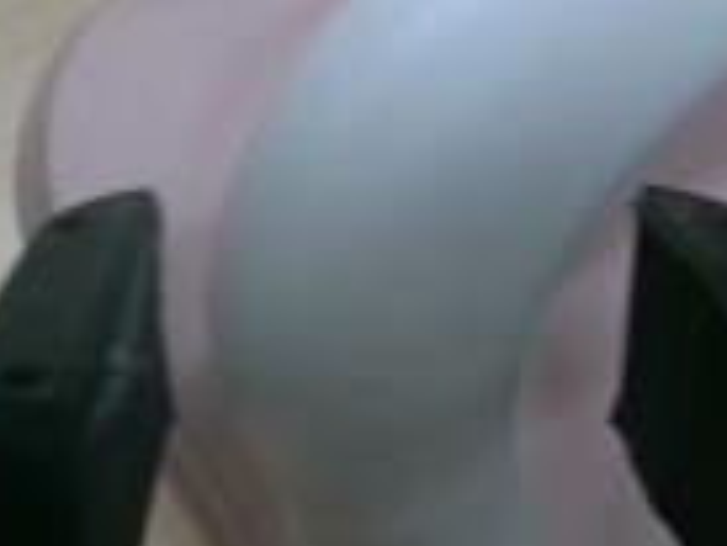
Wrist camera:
- How far away from the viewer does the surface at (358, 394) sit in millimetres?
- The distance from the camera to the surface at (358, 394) is 90 mm.
- How far away from the viewer does the surface at (55, 294) sit in millimetres?
- The distance from the camera to the surface at (55, 294) is 85 mm.
- How far away from the viewer does the surface at (352, 421) sit in millimetres?
- The distance from the camera to the surface at (352, 421) is 91 mm.
- How far away from the viewer does the surface at (50, 288) sit in millimetres?
- The distance from the camera to the surface at (50, 288) is 85 mm.
- How far away from the viewer does the surface at (23, 98) sit in millimetres?
- The distance from the camera to the surface at (23, 98) is 261 mm.
- How far away from the viewer does the surface at (363, 490) sit in millimetres?
- The distance from the camera to the surface at (363, 490) is 94 mm.
- Using depth, how far is the surface at (358, 394) from the surface at (363, 490) in millimetres?
- Between the surface at (358, 394) and the surface at (363, 490), the distance is 9 mm.
